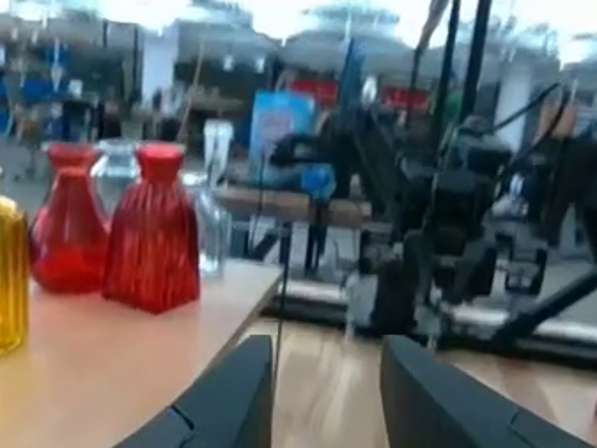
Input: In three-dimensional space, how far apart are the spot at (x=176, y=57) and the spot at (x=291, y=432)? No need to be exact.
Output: Roughly 14 feet.
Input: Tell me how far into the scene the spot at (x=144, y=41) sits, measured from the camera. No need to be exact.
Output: Roughly 14 feet.
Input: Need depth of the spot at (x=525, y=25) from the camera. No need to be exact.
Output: Roughly 13 feet.
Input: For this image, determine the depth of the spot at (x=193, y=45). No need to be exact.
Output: Roughly 14 feet.
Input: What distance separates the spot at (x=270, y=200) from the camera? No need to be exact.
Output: Roughly 6 feet.
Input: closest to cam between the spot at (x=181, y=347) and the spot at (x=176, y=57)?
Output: The spot at (x=181, y=347).
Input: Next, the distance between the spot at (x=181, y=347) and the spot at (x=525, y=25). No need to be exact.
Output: Roughly 14 feet.
